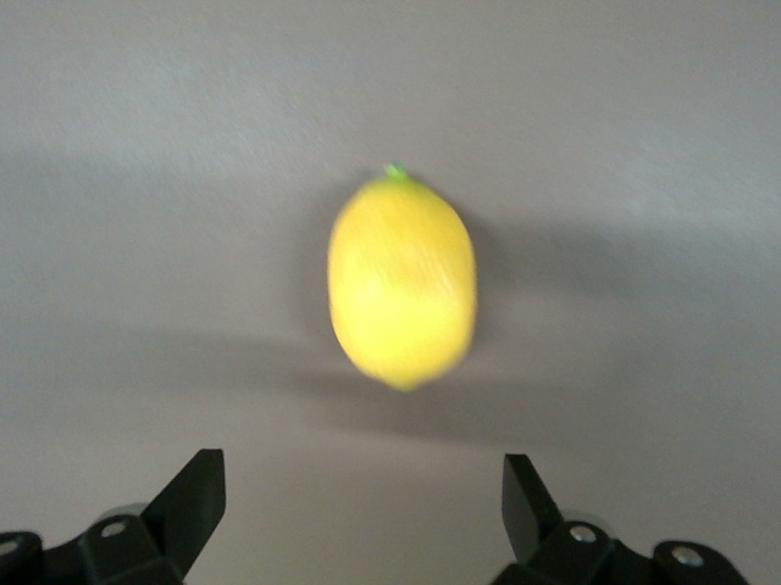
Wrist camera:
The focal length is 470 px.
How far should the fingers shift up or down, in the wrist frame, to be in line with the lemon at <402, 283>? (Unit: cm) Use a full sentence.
The tool-frame vertical offset from the gripper line to the lemon at <402, 283> comes out to 6.7 cm up.
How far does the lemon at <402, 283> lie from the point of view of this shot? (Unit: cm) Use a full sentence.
Measured from the camera, the lemon at <402, 283> is 17.2 cm away.
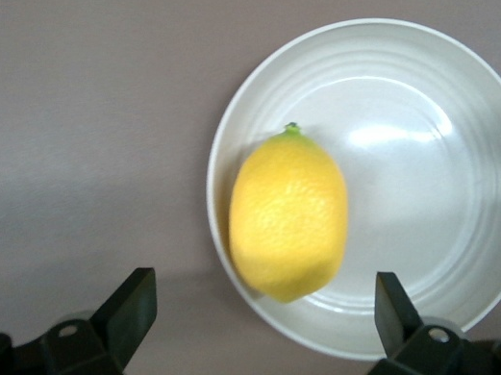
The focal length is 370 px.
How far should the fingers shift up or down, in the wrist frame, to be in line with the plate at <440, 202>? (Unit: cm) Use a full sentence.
The tool-frame vertical offset from the gripper line to the plate comes out to 2.1 cm up.
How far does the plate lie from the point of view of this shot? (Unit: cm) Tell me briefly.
Measured from the camera, the plate is 23.7 cm away.
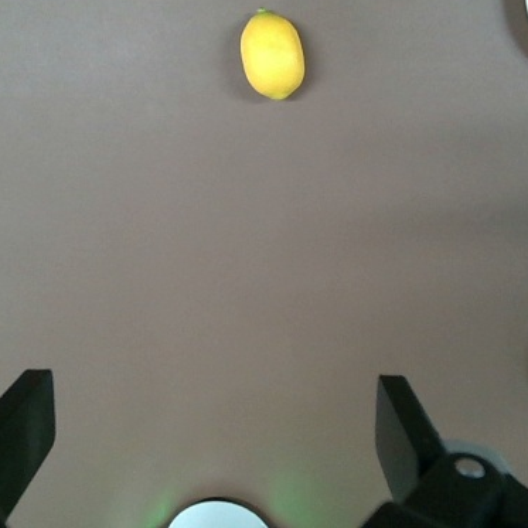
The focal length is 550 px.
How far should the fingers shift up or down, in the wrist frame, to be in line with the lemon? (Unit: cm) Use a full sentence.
The tool-frame vertical offset from the gripper line to the lemon comes out to 16.4 cm up.
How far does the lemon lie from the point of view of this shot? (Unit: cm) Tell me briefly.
Measured from the camera, the lemon is 53.4 cm away.
